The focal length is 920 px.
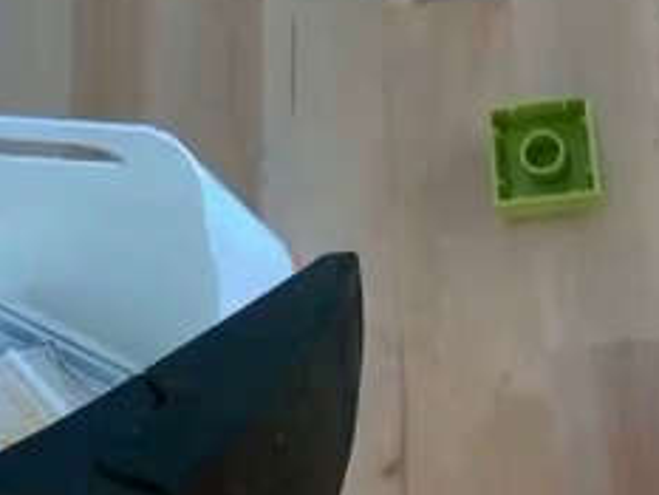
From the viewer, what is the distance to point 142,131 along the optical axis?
0.24m

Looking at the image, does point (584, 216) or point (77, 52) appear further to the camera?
point (77, 52)

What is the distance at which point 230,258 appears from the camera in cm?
25.4

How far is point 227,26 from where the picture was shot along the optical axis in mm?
339

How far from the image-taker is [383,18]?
0.32 m

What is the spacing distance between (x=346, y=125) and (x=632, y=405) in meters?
0.13

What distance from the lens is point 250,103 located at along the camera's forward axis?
0.33m

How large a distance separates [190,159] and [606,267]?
12.9 cm

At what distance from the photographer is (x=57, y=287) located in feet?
1.06

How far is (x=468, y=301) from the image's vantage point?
0.29m

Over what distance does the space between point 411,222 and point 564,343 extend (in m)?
0.06

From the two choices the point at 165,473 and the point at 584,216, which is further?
the point at 584,216

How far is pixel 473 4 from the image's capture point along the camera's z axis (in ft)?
1.01

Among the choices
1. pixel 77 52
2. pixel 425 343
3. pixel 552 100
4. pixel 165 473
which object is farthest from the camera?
pixel 77 52

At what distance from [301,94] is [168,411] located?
25.9 centimetres

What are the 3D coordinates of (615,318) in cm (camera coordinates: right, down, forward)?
(8.7, 2.2, 27.4)

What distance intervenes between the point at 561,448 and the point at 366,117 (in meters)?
0.12

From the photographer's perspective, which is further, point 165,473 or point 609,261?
point 609,261

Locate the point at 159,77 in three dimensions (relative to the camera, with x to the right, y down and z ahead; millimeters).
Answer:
(-59, -62, 343)

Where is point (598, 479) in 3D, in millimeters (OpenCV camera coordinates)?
(79, 68, 267)

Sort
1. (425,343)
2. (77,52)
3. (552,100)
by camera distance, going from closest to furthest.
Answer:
1. (552,100)
2. (425,343)
3. (77,52)

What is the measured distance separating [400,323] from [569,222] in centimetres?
6.2

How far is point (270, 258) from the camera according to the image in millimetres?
293
